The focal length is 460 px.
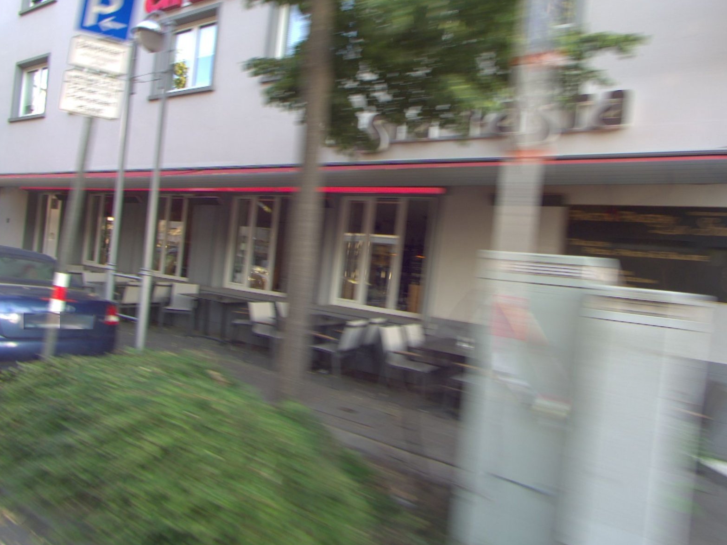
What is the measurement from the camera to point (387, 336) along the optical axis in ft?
18.4

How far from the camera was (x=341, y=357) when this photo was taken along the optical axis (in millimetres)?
7165

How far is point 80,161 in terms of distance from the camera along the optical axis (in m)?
11.6

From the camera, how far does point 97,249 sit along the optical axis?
11.3 metres

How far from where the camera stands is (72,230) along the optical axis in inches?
453

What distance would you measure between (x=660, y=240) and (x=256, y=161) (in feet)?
21.2

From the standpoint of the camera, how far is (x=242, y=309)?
8422 millimetres

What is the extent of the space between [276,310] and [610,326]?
6.60m

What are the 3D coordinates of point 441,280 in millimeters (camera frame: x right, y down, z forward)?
(1110, 107, 6479)

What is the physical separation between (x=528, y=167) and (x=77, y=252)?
40.8ft

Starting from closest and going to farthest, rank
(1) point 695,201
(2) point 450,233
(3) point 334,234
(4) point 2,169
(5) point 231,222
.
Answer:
(1) point 695,201 < (2) point 450,233 < (3) point 334,234 < (5) point 231,222 < (4) point 2,169

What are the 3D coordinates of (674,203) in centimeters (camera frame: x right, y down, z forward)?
(348, -74, 513)

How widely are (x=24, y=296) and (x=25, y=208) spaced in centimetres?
1083

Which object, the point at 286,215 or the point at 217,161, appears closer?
the point at 217,161

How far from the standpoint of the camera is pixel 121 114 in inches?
135

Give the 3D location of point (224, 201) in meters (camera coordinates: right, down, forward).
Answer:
(-2.67, -1.31, 8.83)

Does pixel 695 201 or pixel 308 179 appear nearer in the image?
pixel 308 179

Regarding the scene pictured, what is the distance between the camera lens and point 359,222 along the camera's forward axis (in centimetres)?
1317

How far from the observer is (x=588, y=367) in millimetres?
1990

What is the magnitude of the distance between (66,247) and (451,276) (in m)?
10.2

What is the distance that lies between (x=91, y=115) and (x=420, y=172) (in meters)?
2.85

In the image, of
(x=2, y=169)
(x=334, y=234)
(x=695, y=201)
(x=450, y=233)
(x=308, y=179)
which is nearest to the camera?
(x=308, y=179)

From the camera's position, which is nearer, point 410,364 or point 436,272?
point 410,364
